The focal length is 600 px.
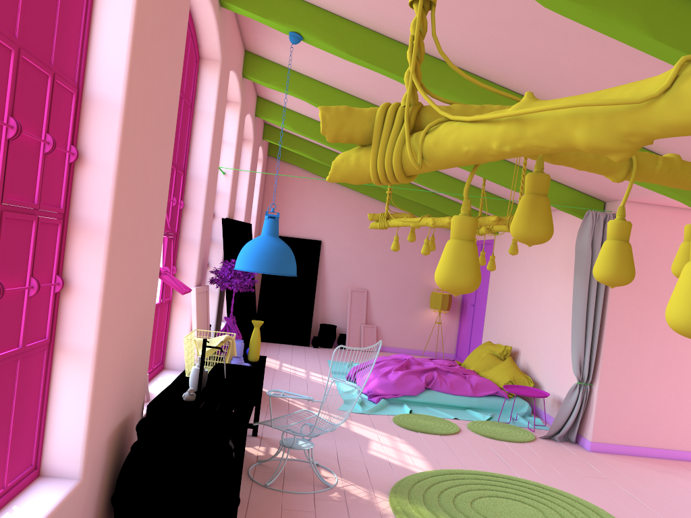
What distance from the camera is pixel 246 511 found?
430 cm

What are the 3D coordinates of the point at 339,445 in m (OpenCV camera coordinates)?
(-0.06, 1.82, 6.06)

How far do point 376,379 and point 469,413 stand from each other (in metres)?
1.33

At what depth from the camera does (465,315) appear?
12.6 m

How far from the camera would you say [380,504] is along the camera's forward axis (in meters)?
4.70

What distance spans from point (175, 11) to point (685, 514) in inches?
225

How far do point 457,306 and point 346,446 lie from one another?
734 centimetres

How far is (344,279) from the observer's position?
12.7 meters

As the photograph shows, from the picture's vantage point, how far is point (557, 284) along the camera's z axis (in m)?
8.30

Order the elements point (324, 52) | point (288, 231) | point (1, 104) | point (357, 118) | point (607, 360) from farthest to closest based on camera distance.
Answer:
point (288, 231) > point (607, 360) > point (324, 52) > point (1, 104) > point (357, 118)

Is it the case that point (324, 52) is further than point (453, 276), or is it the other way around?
point (324, 52)

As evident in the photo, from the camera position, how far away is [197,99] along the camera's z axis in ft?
17.6

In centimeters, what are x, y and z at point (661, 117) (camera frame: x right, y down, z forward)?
(48, -23, 91)

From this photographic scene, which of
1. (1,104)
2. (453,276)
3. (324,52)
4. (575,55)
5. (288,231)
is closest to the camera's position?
(453,276)

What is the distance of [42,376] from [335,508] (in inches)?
102

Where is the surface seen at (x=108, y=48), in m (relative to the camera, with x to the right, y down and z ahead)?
(-1.10, -1.01, 2.79)

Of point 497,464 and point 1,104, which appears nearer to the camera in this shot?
point 1,104

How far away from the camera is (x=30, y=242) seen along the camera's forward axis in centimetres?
246

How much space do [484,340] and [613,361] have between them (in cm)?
425

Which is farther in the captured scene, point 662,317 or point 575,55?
point 662,317

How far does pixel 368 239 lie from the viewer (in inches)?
501

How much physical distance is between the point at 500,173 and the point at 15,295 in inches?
229

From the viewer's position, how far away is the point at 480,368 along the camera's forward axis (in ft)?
30.1
